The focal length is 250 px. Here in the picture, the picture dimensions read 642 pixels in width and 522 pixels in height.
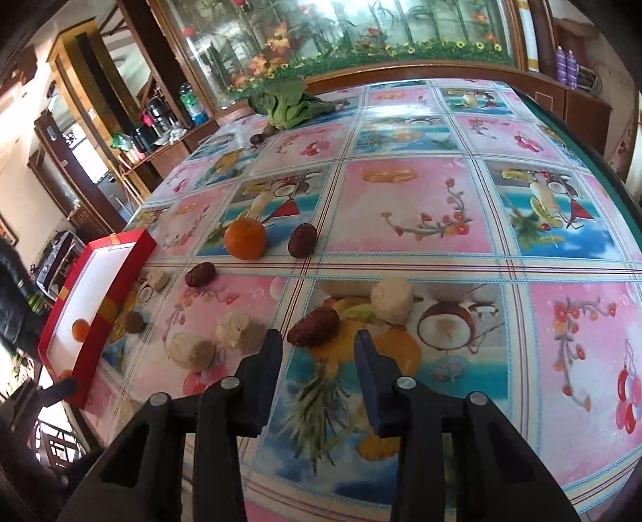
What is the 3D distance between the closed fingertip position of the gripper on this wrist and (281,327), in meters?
0.036

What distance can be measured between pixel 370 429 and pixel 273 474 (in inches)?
2.23

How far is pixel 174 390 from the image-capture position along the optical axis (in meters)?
0.146

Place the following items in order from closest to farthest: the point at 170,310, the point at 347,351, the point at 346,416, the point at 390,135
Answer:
1. the point at 346,416
2. the point at 347,351
3. the point at 170,310
4. the point at 390,135

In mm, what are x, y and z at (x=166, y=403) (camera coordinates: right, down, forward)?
(-50, 43, 61)

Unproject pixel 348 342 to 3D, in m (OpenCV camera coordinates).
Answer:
(0.017, 0.040, 0.135)

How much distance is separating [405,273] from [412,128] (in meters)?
0.240

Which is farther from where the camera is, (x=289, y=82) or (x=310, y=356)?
(x=289, y=82)

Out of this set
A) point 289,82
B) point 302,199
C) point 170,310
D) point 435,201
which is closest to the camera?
point 435,201

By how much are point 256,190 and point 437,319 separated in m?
0.243

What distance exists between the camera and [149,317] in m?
0.205

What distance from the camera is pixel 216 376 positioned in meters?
0.145

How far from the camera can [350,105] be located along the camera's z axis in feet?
1.307

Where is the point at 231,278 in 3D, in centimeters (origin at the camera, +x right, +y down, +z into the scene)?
(-7.2, 0.6, 19.8)

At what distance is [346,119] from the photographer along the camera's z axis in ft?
1.155

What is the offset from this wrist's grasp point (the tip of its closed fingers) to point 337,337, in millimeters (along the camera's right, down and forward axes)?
(10, 1, 10)

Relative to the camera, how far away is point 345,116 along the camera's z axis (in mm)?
366

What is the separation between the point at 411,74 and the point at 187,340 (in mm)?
1301

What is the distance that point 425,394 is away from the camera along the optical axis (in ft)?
0.235

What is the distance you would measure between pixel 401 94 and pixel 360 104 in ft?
0.274

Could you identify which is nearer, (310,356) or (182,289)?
(310,356)

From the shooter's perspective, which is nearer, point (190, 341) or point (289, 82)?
point (190, 341)

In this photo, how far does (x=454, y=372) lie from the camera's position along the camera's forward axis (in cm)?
10.5

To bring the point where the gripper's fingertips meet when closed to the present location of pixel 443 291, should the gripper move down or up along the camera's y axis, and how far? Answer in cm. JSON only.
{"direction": "up", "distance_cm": 2.5}

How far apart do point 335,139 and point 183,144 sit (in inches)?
55.05

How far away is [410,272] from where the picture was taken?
0.150 meters

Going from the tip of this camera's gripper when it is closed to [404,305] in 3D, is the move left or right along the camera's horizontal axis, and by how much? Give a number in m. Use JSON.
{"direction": "right", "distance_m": 0.045}
